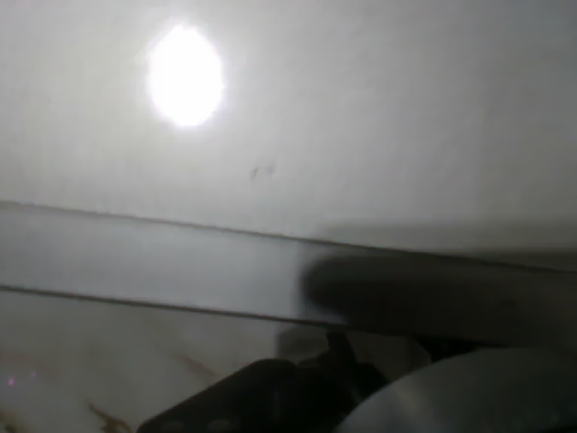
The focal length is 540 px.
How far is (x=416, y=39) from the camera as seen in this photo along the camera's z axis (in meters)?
0.16

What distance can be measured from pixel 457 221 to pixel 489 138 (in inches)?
1.02

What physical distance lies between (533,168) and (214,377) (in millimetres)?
328

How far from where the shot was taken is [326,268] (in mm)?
159

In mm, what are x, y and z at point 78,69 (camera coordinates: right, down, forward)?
(-59, -41, 153)

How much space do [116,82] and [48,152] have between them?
2.7 cm

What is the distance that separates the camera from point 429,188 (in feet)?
0.52

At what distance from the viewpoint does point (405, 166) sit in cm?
15.8

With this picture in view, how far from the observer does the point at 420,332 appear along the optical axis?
162 mm

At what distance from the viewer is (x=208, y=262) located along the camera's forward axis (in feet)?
0.52

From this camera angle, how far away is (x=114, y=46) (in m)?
0.15

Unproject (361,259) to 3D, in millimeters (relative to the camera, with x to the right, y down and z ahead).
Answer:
(21, 13, 159)

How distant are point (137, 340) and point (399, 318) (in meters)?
0.31

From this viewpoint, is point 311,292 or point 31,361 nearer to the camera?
point 311,292

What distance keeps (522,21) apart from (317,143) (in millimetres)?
70

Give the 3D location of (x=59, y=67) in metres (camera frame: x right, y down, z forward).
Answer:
(-0.064, -0.042, 0.153)

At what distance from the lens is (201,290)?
15.8cm

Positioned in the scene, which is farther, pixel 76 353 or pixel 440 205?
pixel 76 353

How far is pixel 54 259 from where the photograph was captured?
15.5cm

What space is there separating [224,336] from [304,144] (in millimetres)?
297

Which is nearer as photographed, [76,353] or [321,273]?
[321,273]
